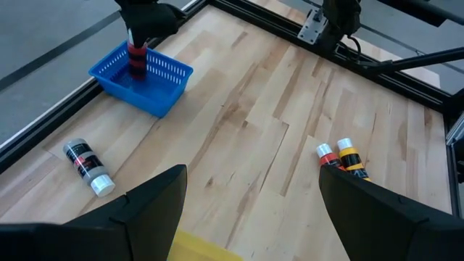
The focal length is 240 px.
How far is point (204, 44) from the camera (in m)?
0.590
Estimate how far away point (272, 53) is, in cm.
62.2
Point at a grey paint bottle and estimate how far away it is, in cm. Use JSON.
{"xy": [80, 153], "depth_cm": 35.5}
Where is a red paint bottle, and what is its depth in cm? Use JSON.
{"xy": [329, 159], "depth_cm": 44.0}
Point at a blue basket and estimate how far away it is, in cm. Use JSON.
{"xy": [154, 93], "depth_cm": 47.8}
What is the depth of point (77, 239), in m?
0.042
